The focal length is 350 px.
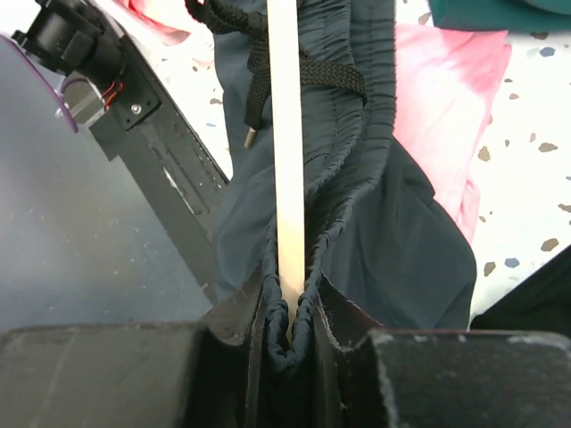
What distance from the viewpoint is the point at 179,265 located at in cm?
48.9

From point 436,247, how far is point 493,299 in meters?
0.124

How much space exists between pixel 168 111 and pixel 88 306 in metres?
0.310

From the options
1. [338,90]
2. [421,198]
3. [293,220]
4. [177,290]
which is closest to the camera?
[293,220]

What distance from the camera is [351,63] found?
0.512ft

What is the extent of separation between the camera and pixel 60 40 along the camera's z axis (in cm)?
39.7

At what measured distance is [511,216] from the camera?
412 millimetres

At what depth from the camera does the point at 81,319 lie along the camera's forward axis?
1.695ft

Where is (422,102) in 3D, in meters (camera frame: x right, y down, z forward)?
(0.157, -0.141, 0.423)

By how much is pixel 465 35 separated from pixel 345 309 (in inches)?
17.79

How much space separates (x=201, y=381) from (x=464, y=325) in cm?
40.2

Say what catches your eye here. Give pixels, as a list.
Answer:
- black drawstring [258,76]

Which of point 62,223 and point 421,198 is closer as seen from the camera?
point 421,198

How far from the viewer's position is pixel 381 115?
16.2 cm

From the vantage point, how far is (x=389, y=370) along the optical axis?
0.032m

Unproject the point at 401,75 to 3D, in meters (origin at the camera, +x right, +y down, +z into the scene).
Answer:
(0.136, -0.179, 0.433)

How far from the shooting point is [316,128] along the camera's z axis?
15.3cm

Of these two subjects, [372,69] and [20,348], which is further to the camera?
[372,69]
